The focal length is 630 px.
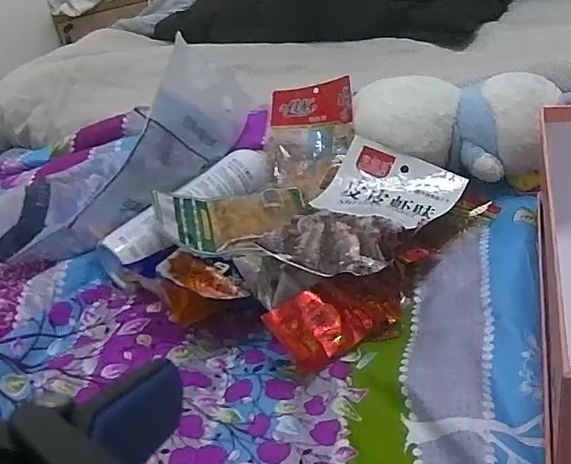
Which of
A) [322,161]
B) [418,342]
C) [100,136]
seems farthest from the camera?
[100,136]

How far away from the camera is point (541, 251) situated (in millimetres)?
472

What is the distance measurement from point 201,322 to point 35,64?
721 millimetres

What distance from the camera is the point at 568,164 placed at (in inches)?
19.91

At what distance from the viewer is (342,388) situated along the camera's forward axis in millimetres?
434

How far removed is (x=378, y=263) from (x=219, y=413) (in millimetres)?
162

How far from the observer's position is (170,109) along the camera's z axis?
2.014 ft

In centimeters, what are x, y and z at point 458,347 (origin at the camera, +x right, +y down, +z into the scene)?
(12.4, 8.5, 44.2)

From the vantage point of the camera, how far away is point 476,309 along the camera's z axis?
1.534ft

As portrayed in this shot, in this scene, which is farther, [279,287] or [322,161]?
[322,161]

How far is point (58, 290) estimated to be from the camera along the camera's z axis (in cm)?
59.6

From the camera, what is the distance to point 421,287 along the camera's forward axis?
51.4 centimetres

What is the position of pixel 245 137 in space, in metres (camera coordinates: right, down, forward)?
(-0.047, -0.108, 0.721)

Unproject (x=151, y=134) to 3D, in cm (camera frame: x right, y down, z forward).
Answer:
(-13.2, -9.3, 60.1)

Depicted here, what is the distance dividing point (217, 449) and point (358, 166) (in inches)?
11.94

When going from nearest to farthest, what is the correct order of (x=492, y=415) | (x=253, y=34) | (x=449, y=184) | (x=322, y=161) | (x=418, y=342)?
(x=492, y=415) → (x=418, y=342) → (x=449, y=184) → (x=322, y=161) → (x=253, y=34)

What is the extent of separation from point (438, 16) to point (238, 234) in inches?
20.06

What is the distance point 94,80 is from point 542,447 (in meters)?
0.82

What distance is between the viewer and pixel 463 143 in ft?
1.93

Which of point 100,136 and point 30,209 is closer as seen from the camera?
point 30,209

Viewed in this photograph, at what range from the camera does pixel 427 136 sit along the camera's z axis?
1.920 feet

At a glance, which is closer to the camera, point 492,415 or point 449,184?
point 492,415

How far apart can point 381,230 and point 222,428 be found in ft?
0.65
